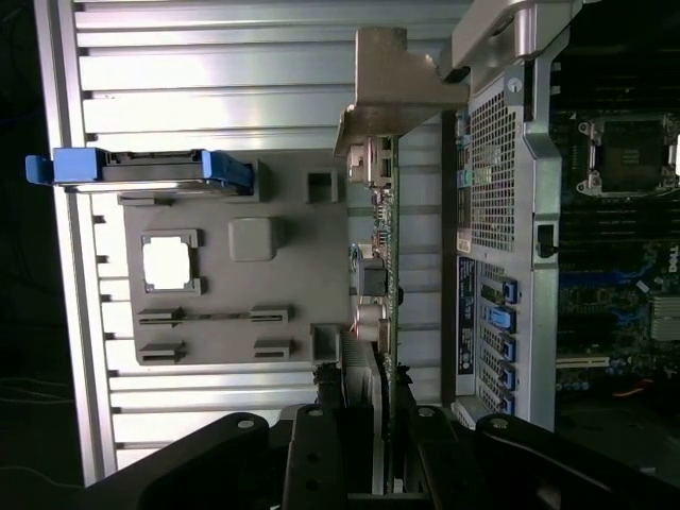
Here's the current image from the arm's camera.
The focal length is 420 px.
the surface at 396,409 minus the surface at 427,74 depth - 2.5cm
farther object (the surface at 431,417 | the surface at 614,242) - the surface at 614,242
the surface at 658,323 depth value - 41.0cm
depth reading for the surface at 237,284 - 41.6cm
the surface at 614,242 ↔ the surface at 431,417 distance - 38.6cm
